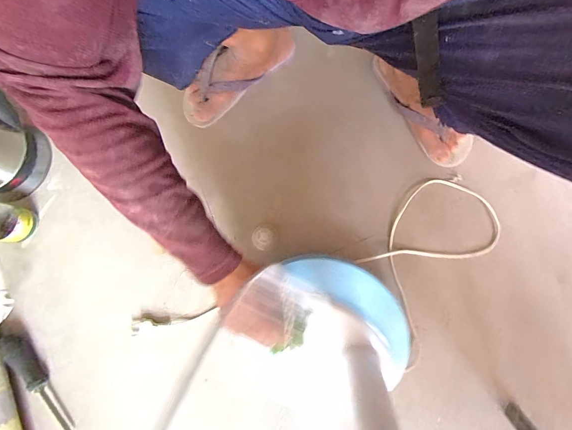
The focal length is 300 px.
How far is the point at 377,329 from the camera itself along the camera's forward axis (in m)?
0.42

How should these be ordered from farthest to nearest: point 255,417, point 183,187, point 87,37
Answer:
point 255,417, point 183,187, point 87,37

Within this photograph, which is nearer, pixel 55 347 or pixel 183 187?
pixel 183 187

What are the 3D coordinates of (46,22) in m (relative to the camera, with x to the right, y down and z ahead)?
(-0.164, -0.132, 0.211)

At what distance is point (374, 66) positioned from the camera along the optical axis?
555 millimetres

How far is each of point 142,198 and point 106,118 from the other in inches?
3.03

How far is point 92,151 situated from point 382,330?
412 millimetres

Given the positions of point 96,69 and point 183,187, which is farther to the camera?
point 183,187

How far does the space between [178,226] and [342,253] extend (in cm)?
30.2

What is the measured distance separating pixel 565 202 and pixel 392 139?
1.022 feet

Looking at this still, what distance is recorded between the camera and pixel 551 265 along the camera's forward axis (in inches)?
19.34

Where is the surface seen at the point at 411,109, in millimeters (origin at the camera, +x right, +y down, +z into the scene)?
(220, -184, 512)

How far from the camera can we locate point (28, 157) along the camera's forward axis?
54.3 cm

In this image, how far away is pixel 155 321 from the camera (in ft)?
1.64

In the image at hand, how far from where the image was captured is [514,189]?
0.50 metres

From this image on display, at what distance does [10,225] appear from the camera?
52.4 cm

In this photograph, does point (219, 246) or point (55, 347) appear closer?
point (219, 246)

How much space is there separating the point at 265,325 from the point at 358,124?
0.41m

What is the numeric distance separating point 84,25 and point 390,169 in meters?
0.47

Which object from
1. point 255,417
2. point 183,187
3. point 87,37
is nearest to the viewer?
point 87,37

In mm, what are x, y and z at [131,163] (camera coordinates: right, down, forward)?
(-145, -48, 284)

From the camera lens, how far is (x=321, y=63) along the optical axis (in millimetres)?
577

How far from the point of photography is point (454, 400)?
44.8 centimetres
